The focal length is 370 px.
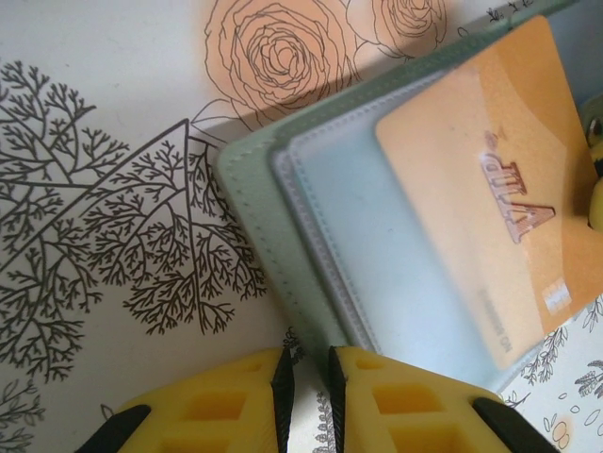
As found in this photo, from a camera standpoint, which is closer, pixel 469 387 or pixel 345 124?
pixel 469 387

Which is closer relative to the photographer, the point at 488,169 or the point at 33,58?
the point at 33,58

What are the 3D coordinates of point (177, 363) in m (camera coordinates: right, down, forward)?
(-0.029, 0.031, 0.083)

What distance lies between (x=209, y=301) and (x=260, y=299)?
0.012m

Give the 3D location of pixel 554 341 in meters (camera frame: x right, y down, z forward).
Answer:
(0.098, 0.045, 0.142)

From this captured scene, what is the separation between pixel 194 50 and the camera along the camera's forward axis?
0.259ft

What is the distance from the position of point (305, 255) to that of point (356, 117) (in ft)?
0.116

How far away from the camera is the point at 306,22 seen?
0.089 m

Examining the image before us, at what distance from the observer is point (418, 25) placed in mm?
103

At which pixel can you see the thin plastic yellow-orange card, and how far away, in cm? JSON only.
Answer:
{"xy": [481, 178], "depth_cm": 9.9}

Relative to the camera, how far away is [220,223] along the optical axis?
84mm

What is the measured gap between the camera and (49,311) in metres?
0.072

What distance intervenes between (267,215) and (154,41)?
0.044m

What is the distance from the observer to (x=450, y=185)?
97mm

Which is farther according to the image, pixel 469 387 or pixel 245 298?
pixel 245 298

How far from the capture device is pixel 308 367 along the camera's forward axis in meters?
0.097

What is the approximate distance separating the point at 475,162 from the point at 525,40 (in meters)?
0.034

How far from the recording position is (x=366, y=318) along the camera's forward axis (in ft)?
0.313

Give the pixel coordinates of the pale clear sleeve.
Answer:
(377, 244)
